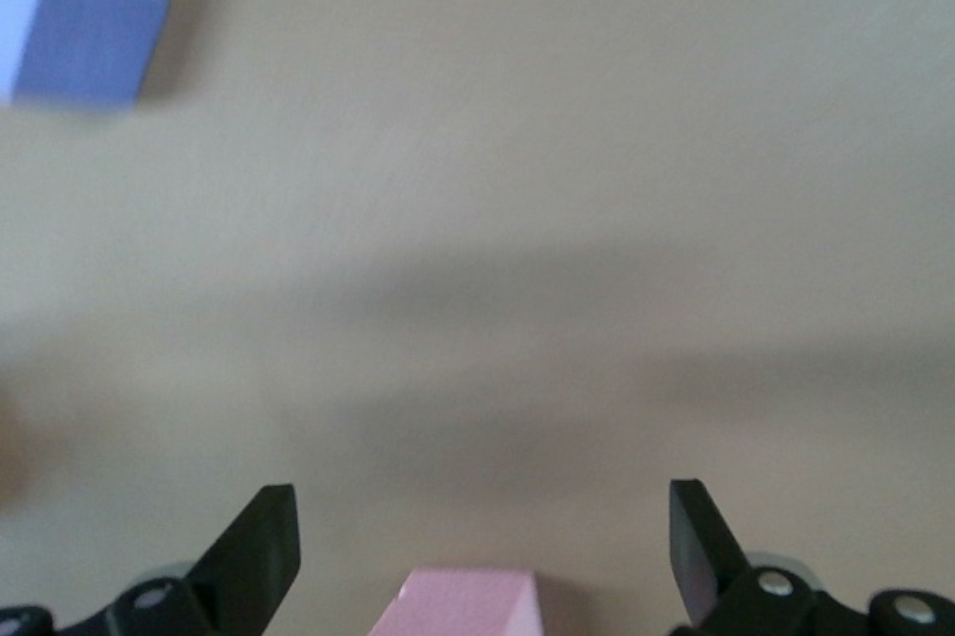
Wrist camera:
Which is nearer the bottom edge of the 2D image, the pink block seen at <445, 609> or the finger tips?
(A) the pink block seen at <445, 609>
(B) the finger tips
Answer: (A) the pink block seen at <445, 609>
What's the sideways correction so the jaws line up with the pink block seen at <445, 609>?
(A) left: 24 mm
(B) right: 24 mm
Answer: (A) left: 24 mm
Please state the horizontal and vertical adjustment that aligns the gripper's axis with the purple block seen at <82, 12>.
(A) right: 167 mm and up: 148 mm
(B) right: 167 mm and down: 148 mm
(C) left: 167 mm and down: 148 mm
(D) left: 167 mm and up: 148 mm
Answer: (D) left: 167 mm and up: 148 mm
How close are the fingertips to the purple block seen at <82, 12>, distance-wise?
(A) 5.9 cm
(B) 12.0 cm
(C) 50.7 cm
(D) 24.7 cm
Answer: (D) 24.7 cm
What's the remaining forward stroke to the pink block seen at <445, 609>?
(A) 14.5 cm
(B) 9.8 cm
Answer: (B) 9.8 cm
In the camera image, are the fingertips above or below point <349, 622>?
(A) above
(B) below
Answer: (A) above
